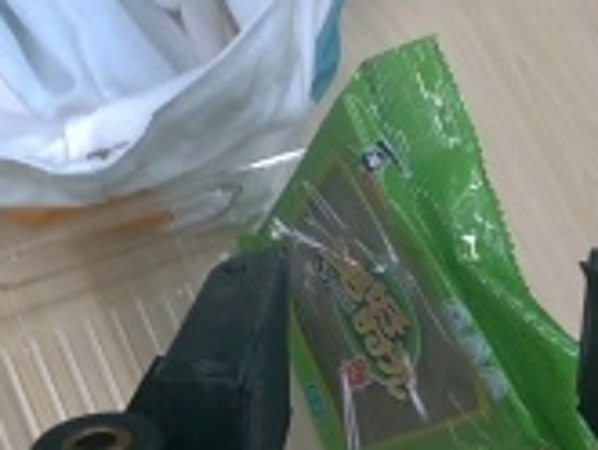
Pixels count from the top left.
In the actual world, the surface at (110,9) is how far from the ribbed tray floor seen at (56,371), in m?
Estimated: 0.153 m.
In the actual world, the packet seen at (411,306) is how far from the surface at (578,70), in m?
Estimated: 0.261 m.
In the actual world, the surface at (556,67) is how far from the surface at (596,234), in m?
Estimated: 0.096 m.
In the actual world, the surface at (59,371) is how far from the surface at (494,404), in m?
Estimated: 0.173 m.
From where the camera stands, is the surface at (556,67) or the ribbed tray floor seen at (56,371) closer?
The ribbed tray floor seen at (56,371) sits closer.
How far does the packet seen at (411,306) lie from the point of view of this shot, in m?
0.220 m from the camera.
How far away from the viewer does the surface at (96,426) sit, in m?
0.073 m.
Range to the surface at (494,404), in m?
The depth is 0.201 m.
